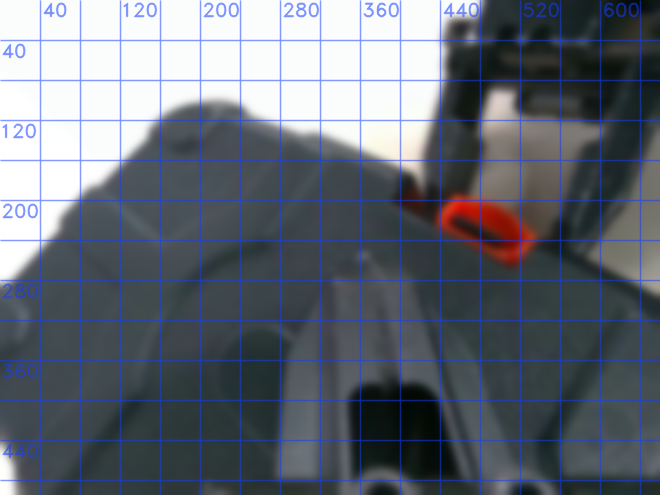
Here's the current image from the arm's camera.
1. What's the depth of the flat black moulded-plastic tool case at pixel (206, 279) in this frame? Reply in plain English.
Close to 12.0 centimetres.
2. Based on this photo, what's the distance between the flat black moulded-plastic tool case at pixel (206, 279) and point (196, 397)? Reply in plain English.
roughly 3.3 centimetres
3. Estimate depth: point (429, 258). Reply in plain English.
10.7 centimetres, roughly.
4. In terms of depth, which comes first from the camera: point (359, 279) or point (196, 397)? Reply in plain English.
It looks like point (359, 279) is nearer.
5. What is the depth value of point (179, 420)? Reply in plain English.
The depth is 10.5 centimetres.
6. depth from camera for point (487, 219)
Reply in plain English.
Close to 12.3 centimetres.
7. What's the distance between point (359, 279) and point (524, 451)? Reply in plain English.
About 5.0 centimetres, straight-line.
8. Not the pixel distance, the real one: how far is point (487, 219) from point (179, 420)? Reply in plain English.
10.3 centimetres or so.
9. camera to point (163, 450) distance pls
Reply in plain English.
Maybe 10.4 centimetres.
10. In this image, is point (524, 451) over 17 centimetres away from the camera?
No
